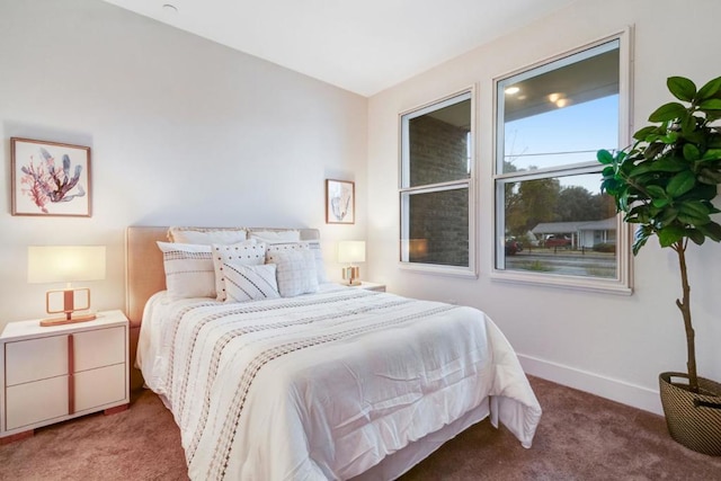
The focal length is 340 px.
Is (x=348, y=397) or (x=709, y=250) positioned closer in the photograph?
(x=348, y=397)

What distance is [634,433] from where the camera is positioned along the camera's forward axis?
6.61 ft

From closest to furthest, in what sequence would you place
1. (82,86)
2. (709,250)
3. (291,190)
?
(709,250), (82,86), (291,190)

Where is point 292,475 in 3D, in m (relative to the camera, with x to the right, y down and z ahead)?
(-0.22, 0.75, 1.07)

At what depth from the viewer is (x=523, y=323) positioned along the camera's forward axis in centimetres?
294

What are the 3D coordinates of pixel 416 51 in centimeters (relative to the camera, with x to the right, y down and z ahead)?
(55, -185, 330)

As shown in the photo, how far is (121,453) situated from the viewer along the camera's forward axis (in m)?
1.82

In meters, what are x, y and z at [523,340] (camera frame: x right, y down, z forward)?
(1.42, 0.87, 2.94)

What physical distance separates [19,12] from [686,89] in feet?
13.5

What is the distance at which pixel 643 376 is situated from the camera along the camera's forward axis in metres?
2.30

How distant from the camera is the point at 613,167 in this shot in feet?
6.68

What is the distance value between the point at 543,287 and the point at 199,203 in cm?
308

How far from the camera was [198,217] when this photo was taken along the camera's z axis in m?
3.05

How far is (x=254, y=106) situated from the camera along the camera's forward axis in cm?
338

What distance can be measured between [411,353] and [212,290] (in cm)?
165

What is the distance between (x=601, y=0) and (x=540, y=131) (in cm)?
94

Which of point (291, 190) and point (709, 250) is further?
point (291, 190)

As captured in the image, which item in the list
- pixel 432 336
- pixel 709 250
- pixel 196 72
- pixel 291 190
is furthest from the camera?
pixel 291 190

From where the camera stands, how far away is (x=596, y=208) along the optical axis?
2.55m

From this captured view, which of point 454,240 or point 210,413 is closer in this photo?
point 210,413

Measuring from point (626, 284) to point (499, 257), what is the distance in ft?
3.22

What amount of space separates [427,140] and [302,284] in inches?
90.1

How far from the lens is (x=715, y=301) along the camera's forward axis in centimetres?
204
